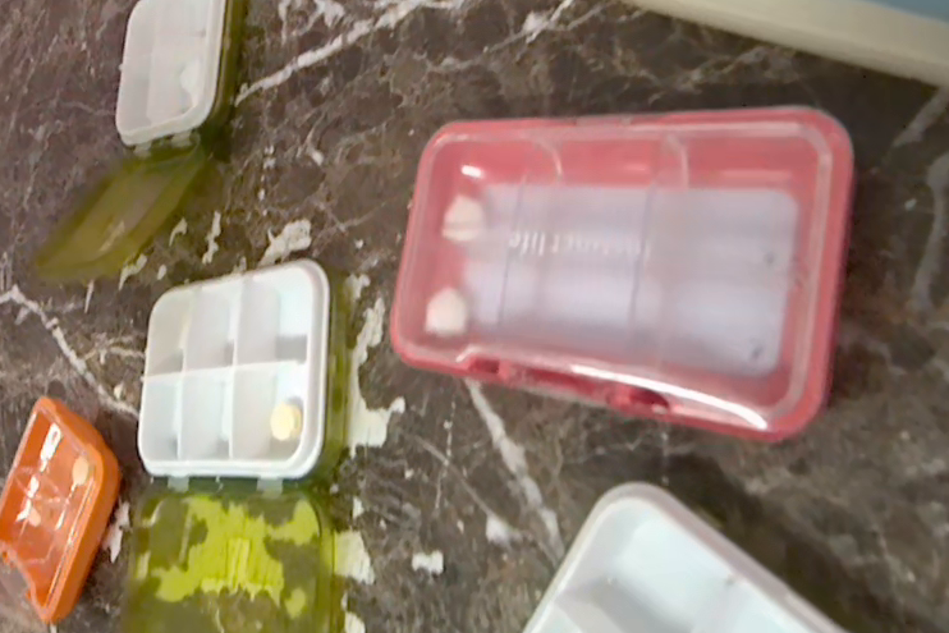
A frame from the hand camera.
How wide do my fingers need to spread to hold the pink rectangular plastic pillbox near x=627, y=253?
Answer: ~6.6 cm
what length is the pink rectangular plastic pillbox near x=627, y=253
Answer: ~11.3 cm
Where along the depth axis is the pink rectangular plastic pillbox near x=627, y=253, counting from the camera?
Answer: ~22.1 cm
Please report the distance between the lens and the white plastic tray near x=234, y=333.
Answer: ~29.7 cm
